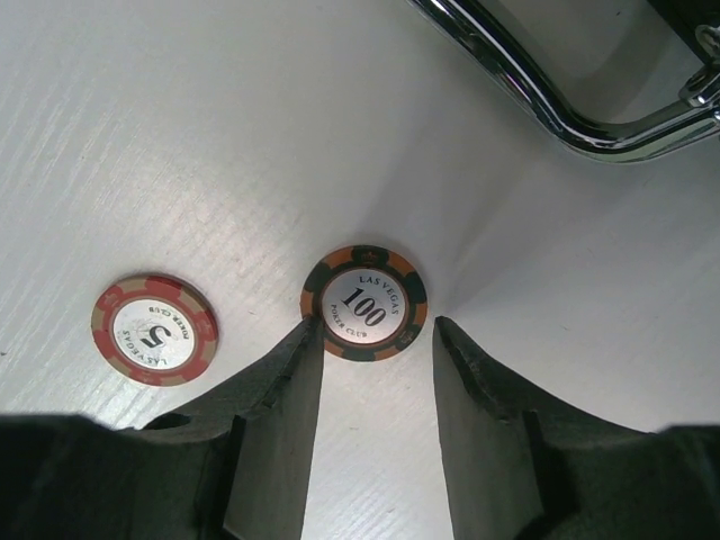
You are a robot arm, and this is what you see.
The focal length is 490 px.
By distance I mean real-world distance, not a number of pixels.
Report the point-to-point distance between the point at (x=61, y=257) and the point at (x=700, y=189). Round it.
19cm
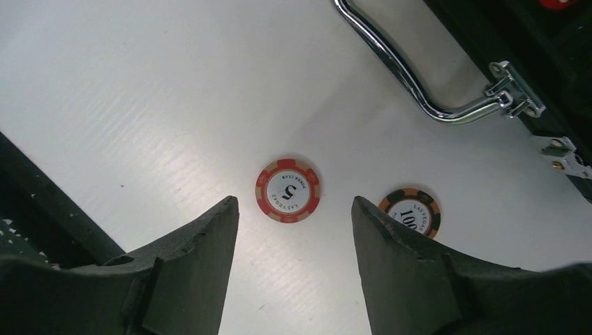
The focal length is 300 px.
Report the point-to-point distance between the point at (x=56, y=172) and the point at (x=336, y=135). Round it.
18cm
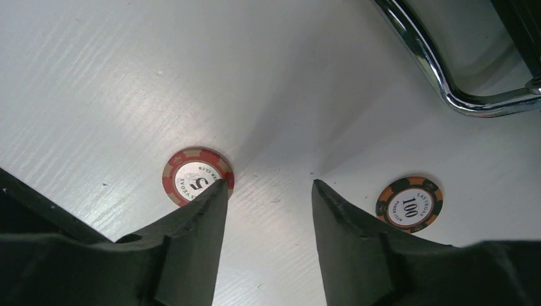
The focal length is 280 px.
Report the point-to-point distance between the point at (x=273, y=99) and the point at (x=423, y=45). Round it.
7cm
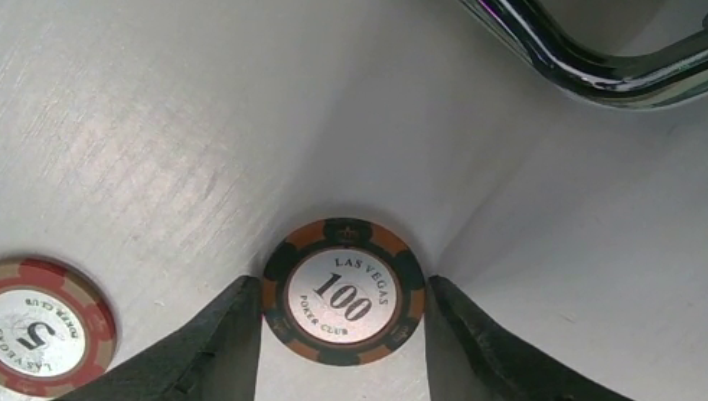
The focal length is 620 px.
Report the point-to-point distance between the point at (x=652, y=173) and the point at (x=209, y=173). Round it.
10cm
